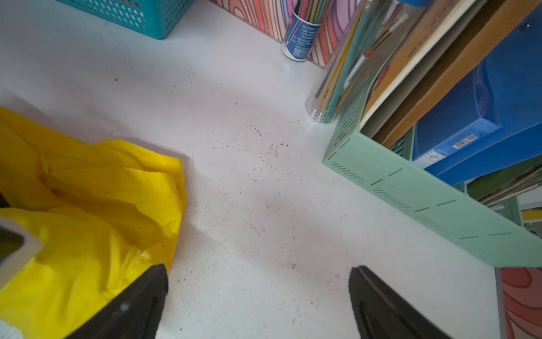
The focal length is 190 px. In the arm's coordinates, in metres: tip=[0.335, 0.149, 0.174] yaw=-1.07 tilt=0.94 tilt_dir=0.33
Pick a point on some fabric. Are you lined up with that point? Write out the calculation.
Fabric: at (98, 198)
Spot straight below the gripper: (235, 273)
Error right in the image ≈ -0.161 m
Error up in the image ≈ 0.070 m
Image right, in the arm's axes = (cos(yaw), sin(yaw)) = (cos(-1.07), sin(-1.07)) = (0.480, -0.877)
Image up, in the arm's axes = (-sin(yaw), cos(yaw)) = (0.877, 0.480)
Move = error right × image right + error up × image up = -0.161 × (0.480, -0.877) + 0.070 × (0.877, 0.480) = (-0.016, 0.175) m
Goal = tip + move = (0.335, 0.149) + (-0.016, 0.175) = (0.319, 0.324) m
Length of the move = √((-0.016)² + 0.175²) = 0.176 m
Lined up (within 0.02 m)? 0.176 ≥ 0.02, so no
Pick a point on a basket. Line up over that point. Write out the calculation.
Basket: at (151, 17)
Spot straight below the gripper: (235, 273)
Error right in the image ≈ -0.175 m
Error up in the image ≈ 0.365 m
Image right, in the arm's axes = (cos(yaw), sin(yaw)) = (cos(-1.07), sin(-1.07)) = (0.480, -0.877)
Image up, in the arm's axes = (-sin(yaw), cos(yaw)) = (0.877, 0.480)
Move = error right × image right + error up × image up = -0.175 × (0.480, -0.877) + 0.365 × (0.877, 0.480) = (0.236, 0.329) m
Goal = tip + move = (0.335, 0.149) + (0.236, 0.329) = (0.571, 0.478) m
Length of the move = √(0.236² + 0.329²) = 0.405 m
Lined up before moving (within 0.02 m)? 0.405 ≥ 0.02, so no
